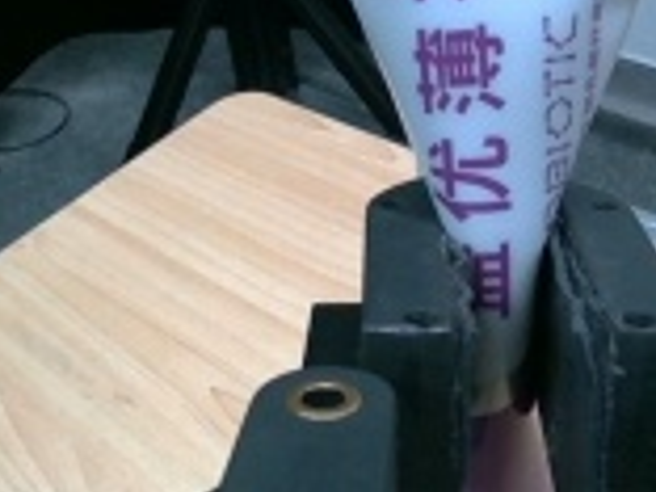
Say how far the tube seen at (477, 10) is from the point at (342, 468). Report lengths in millimeters. Roughly is fine. Answer in a sentence. Measured in 3D, the distance from the tube seen at (477, 10) to the point at (342, 468) is 37 mm.
camera to the tube seen at (477, 10) distance pls
Report lengths in millimeters. Roughly is fine. Answer in a sentence. The tube seen at (477, 10) is at a depth of 73 mm.
Taking depth into account, what's the distance between the point at (452, 111) and the point at (367, 359)? Report lengths in millimeters. Roughly is fine. Answer in a sentence. The distance separating the point at (452, 111) and the point at (367, 359) is roughly 23 mm.
